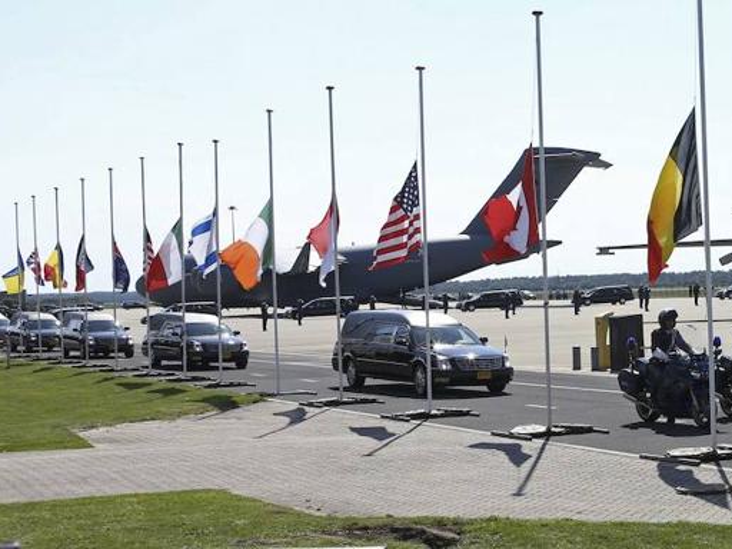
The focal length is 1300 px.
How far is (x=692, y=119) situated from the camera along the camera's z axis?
1591 cm

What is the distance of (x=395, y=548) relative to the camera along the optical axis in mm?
9952

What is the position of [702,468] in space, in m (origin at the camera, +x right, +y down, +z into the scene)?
(3.87, 2.23, 14.88)

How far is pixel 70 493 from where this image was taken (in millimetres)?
13869

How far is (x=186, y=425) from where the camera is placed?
2238 centimetres

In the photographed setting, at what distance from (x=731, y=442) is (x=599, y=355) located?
17356 mm

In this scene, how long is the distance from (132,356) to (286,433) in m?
29.4

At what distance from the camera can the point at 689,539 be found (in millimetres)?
10004

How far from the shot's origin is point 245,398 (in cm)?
2704

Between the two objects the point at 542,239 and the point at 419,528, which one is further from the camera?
the point at 542,239

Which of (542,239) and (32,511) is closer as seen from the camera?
(32,511)

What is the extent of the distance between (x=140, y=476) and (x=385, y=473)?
9.45 ft

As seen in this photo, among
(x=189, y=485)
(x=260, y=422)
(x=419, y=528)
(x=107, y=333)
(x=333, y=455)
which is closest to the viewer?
(x=419, y=528)

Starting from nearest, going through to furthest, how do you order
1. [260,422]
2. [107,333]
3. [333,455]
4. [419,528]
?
1. [419,528]
2. [333,455]
3. [260,422]
4. [107,333]

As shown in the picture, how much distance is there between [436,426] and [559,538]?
10564 mm

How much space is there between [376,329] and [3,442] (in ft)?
38.0

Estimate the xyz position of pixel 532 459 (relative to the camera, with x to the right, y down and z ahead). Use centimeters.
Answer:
(210, 233, 1631)

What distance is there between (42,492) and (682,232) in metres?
8.24

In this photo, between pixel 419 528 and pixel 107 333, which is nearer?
pixel 419 528

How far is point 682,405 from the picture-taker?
19417 millimetres

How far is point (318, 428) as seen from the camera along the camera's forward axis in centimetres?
2113

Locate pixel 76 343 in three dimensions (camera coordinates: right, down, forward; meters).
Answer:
(-11.13, 2.67, 49.90)

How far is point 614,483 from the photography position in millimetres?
13909
